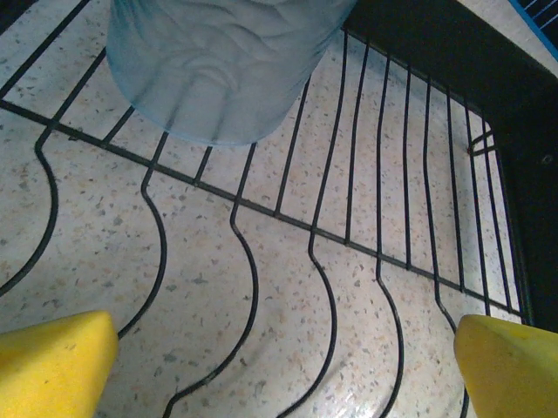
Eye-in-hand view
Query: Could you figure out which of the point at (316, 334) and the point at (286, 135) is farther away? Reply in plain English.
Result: In terms of distance to the camera, between the point at (316, 334) and the point at (286, 135) the larger belongs to the point at (286, 135).
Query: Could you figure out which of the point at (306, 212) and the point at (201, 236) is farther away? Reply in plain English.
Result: Comparing the point at (306, 212) with the point at (201, 236), the object at greater depth is the point at (306, 212).
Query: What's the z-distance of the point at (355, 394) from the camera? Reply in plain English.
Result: From the look of it, the point at (355, 394) is 6.0 inches from the camera.
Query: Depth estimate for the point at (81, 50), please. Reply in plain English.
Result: From the look of it, the point at (81, 50) is 6.3 inches from the camera.
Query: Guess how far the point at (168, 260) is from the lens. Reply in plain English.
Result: Seen from the camera, the point at (168, 260) lies at a depth of 5.6 inches.
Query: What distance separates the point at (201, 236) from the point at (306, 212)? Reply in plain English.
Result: A string stretched from the point at (201, 236) to the point at (306, 212) would measure 2.3 inches.
